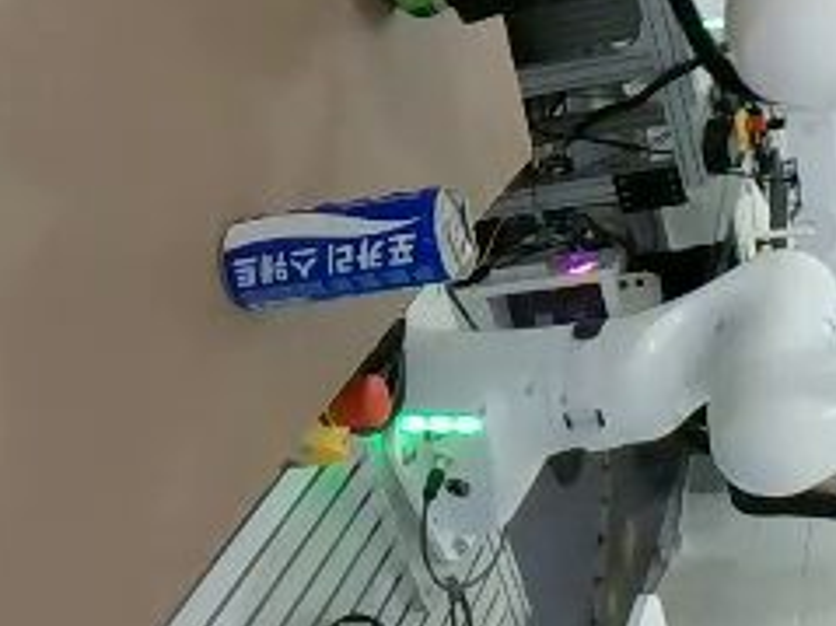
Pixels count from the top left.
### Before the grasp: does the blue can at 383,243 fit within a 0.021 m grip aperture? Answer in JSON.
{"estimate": false}

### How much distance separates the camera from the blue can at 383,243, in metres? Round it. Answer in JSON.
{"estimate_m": 0.66}

